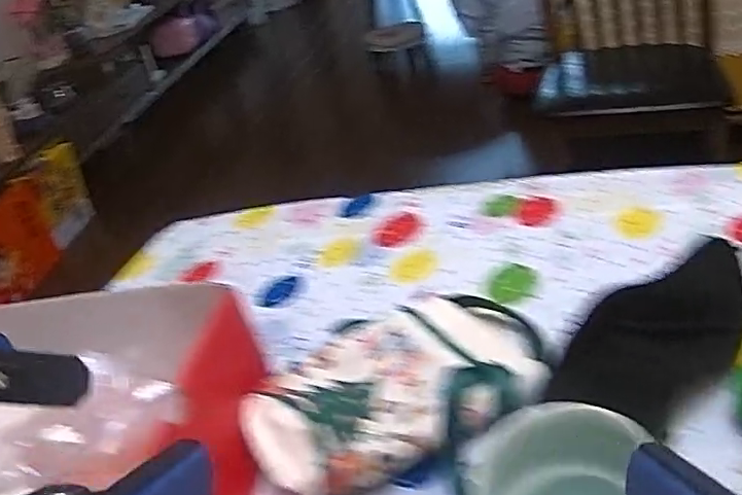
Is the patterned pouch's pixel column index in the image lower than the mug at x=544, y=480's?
yes

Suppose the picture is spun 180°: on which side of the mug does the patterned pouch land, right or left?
right

